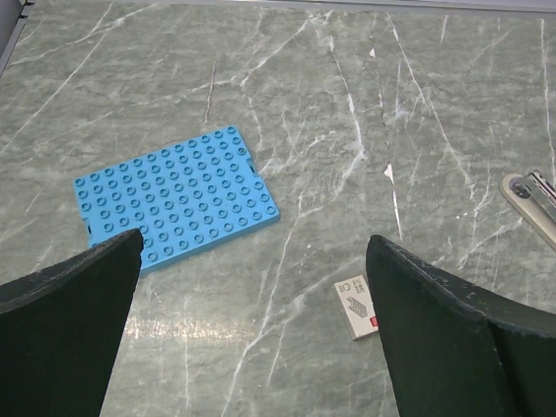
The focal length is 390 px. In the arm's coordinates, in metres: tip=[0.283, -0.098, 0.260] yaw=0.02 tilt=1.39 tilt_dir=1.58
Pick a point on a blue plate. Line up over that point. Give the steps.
Blue plate: at (179, 196)
Going straight down, the gripper lands at: (246, 341)
Offset right in the image ≈ -0.076 m
Offset up in the image ≈ 0.141 m
Image right, in the arm's axes = (cos(yaw), sin(yaw)) = (cos(0.02), sin(0.02)) = (1.000, 0.020)
Image up, in the arm's axes = (-sin(yaw), cos(yaw)) = (-0.020, 1.000)
Move = offset right × image right + offset up × image up = -0.076 × (1.000, 0.020) + 0.141 × (-0.020, 1.000) = (-0.079, 0.139) m
Target = tip + move = (0.283, -0.098) + (-0.079, 0.139) = (0.204, 0.041) m
Length of the move = √((-0.079)² + 0.139²) = 0.160 m
Lined up already (within 0.02 m)? 0.160 ≥ 0.02, so no
